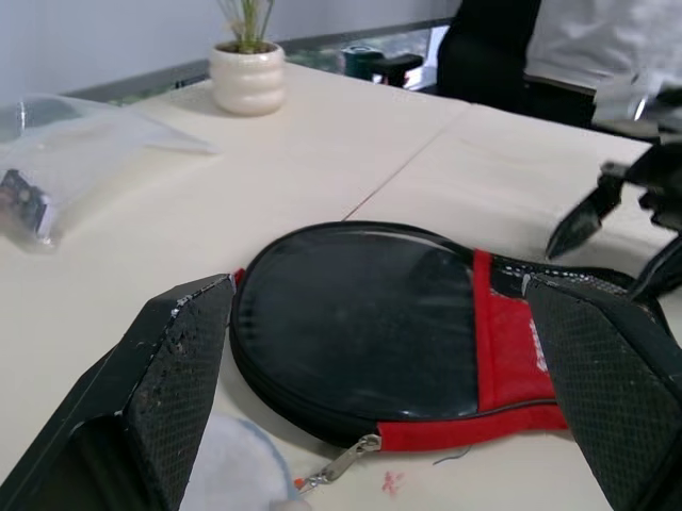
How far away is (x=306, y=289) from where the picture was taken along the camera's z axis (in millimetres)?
282

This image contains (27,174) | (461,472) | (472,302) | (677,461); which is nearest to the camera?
(677,461)

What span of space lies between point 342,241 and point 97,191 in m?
0.233

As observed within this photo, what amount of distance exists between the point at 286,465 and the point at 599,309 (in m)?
0.166

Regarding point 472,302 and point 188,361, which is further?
point 472,302

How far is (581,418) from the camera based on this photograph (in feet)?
0.258

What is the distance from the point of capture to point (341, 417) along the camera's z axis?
8.08 inches

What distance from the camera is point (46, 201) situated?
317 mm

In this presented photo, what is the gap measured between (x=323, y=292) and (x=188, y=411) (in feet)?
0.683

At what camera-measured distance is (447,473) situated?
0.650 feet

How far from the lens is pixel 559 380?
0.285ft

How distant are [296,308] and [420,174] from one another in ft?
0.793

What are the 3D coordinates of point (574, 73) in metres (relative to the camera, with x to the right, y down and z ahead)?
(0.471, -0.369, 0.826)

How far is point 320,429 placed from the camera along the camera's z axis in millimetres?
203

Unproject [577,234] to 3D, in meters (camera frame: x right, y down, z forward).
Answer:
(0.180, -0.018, 0.316)

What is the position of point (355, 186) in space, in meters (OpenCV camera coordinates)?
(0.016, -0.070, 0.413)

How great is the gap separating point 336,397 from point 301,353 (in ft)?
0.114

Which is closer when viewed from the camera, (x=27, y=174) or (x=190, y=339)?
(x=190, y=339)

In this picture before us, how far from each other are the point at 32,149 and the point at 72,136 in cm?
3.7

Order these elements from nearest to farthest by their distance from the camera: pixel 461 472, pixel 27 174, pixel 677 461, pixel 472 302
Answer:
pixel 677 461, pixel 461 472, pixel 472 302, pixel 27 174

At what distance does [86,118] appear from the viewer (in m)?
0.415

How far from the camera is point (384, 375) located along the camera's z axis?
231 millimetres

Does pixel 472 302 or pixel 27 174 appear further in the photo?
pixel 27 174
